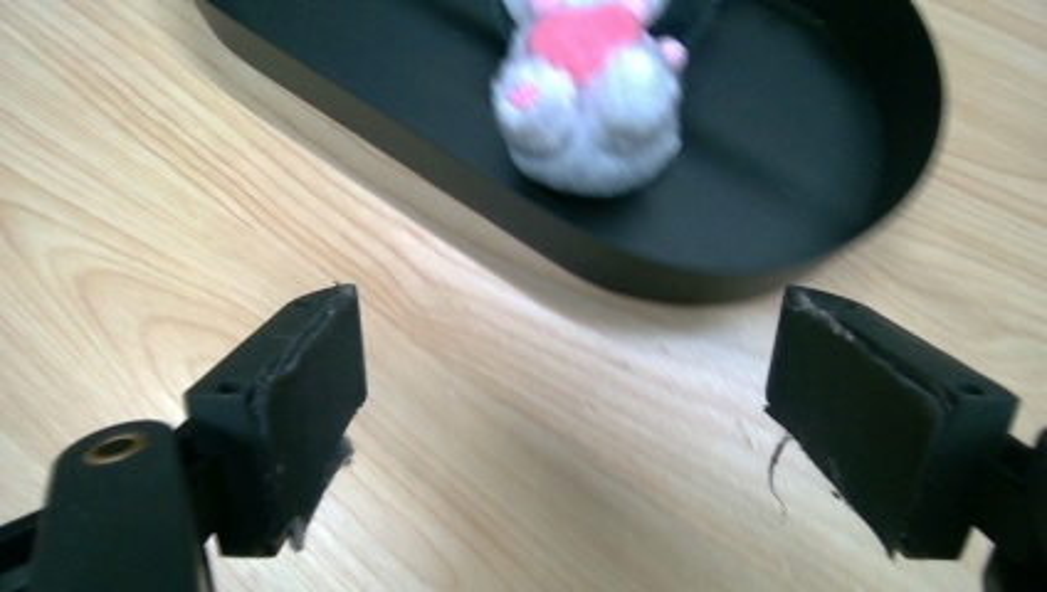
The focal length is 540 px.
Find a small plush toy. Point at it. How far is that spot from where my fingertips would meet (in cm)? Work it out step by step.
Where the fingertips would meet: at (565, 326), depth ≈ 11.2 cm
Small plush toy: at (586, 92), depth ≈ 15.0 cm
Forward = object depth - fingertip depth = 15.0 - 11.2 = 3.8 cm
Right of the fingertips ≈ 0.9 cm
Down from the fingertips ≈ -6.3 cm
Straight-line distance = sqrt(forward^2 + right^2 + down^2) = sqrt(3.8^2 + 0.9^2 + (-6.3)^2) = 7.4 cm
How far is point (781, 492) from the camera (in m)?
0.153
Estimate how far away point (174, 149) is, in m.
0.192
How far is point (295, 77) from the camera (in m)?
0.186
